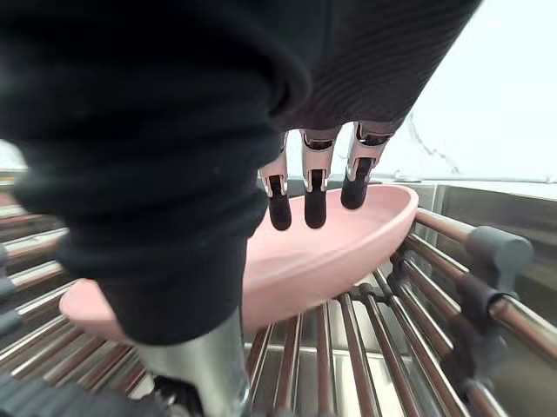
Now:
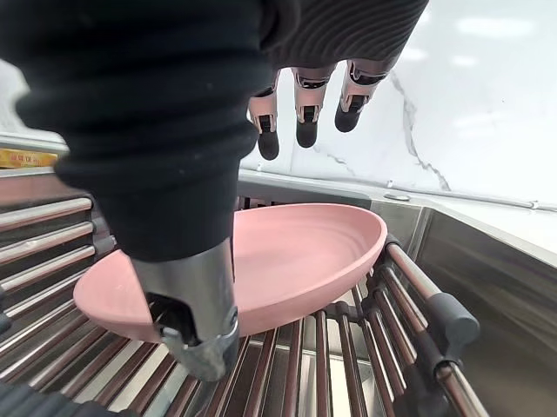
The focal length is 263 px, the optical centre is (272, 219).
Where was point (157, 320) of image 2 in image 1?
on the gripper
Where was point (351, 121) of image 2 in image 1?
moved
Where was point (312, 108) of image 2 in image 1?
moved
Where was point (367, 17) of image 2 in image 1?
on the gripper
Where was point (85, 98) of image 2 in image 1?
on the gripper
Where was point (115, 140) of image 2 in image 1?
on the gripper
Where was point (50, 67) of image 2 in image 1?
on the gripper
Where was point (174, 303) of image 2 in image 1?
on the gripper
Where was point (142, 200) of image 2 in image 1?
on the gripper
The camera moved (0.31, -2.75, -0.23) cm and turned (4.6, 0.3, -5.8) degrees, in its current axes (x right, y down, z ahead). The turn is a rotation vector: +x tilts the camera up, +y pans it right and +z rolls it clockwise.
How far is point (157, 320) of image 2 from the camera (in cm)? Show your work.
In image 1: it moves with the camera, so can't triangulate
Depth ≈ 7.0 cm
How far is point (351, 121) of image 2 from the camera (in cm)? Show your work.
In image 1: it moved, so can't triangulate
Depth ≈ 18.4 cm
